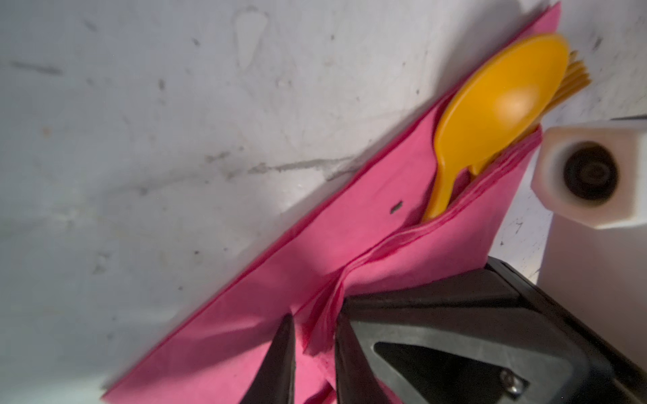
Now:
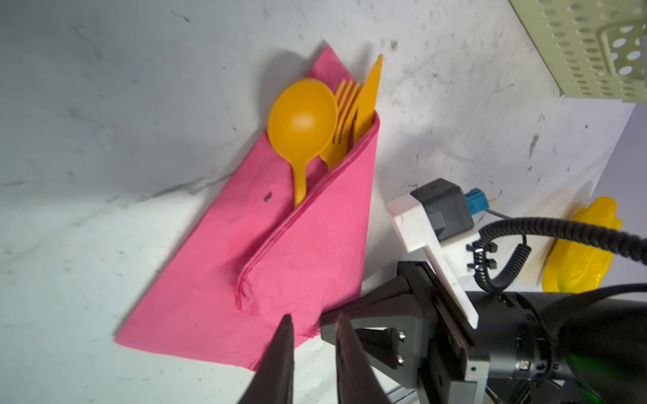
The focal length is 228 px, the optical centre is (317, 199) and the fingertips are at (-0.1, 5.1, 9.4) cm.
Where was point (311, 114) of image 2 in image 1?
[531, 91]
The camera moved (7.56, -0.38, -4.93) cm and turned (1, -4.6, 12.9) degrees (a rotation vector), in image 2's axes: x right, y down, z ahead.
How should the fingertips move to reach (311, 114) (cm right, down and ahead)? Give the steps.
Match in image 1: (531, 91)
Lens distortion: small
Without the rotation = (531, 91) rotated by (-1, 4.6, -12.9) degrees = (533, 37)
Disparity in x = 533 - 311 = 222 px
Pixels from centre = 533 - 317 = 216 px
Depth = (focal length × move right - pixels from centre × move ahead) / disparity = (228 × 7.56 - 216 × (-4.93)) / 222 = (1723.68 - (-1064.88)) / 222 = 2788.56 / 222 = 12.6 cm
Right of the camera ≈ -0.3 cm
Down from the camera ≈ -4.3 cm
From the fingertips = (right, down, depth) - fingertips = (-0.3, -4.3, 12.6) - (-0.1, 5.1, 9.4) = (-0.2, -9.4, 3.2) cm
Between the fingers? no
